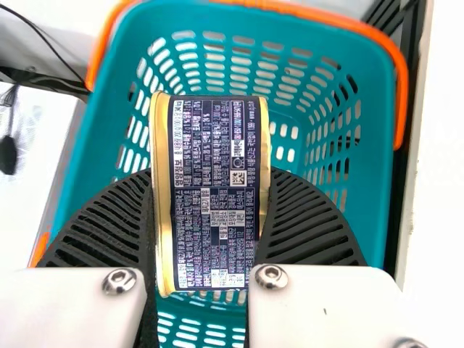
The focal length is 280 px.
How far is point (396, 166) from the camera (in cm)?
23.3
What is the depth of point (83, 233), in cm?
9.0
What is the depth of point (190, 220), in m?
0.118
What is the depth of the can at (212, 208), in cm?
12.0
